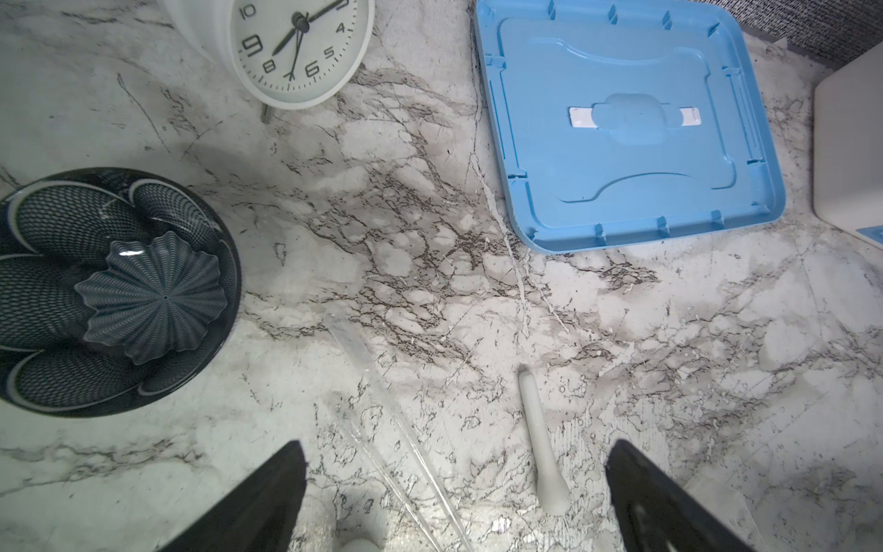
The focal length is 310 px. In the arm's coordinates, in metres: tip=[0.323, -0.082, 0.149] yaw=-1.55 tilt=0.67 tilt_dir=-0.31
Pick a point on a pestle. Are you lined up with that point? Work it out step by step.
Pestle: pixel (537, 430)
Where the gripper would land if lowered vertically: (402, 389)
Error right in the picture ~ 0.105 m
Error up in the picture ~ -0.032 m
Picture right, in the arm's axes = (cos(yaw), sin(yaw)) = (cos(-1.55), sin(-1.55)) = (0.021, -1.000)
Picture up, in the arm's axes = (-sin(yaw), cos(yaw)) = (1.000, 0.021)
Move = error right * picture right + error up * picture up = 0.105 * (0.021, -1.000) + (-0.032) * (1.000, 0.021) = (-0.030, -0.106) m
Target = tip + move = (0.323, -0.082) + (-0.030, -0.106) = (0.293, -0.188) m
Distance to move = sqrt((-0.030)**2 + (-0.106)**2) = 0.110 m
Lined up (within 0.02 m)? 0.110 >= 0.02, so no
